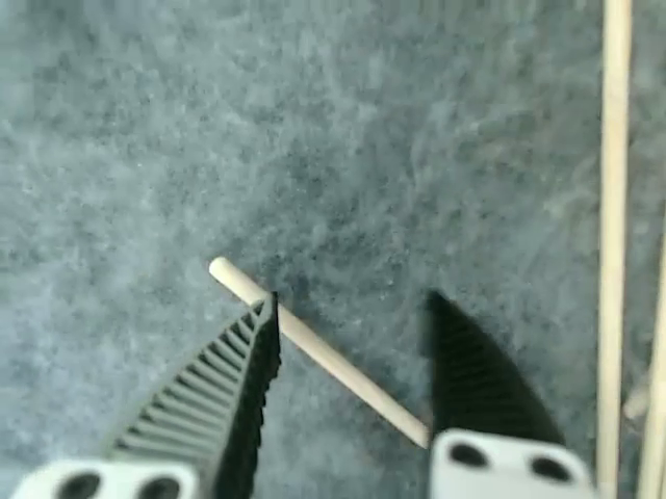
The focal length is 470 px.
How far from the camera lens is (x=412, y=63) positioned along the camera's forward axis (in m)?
0.121

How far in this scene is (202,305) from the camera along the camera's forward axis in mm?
132

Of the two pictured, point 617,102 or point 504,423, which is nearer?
point 504,423

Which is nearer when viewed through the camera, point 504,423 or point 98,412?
point 504,423

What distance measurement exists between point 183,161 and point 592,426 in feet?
0.462

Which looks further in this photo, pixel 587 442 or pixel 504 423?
pixel 587 442

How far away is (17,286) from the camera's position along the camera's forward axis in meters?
0.130

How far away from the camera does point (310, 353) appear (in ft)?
0.442

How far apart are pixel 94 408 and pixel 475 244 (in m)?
0.119

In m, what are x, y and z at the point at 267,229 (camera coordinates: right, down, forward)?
(-0.018, -0.006, 0.128)

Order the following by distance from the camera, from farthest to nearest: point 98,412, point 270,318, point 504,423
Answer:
point 98,412, point 270,318, point 504,423

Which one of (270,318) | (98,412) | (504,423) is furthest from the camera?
(98,412)

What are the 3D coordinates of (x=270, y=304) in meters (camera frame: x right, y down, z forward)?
(-0.016, 0.013, 0.119)

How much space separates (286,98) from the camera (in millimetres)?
122

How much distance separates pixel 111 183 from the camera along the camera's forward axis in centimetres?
12.5

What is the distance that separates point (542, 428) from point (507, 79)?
87mm

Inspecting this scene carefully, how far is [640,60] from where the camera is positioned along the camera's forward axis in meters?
0.123

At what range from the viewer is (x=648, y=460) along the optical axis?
143 millimetres

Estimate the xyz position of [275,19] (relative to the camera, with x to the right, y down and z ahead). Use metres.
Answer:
(-0.014, -0.059, 0.119)

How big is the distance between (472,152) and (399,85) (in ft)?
0.087

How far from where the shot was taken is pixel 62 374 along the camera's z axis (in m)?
0.134

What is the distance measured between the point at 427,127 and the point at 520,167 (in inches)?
1.09

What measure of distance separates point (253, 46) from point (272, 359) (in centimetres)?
7.9
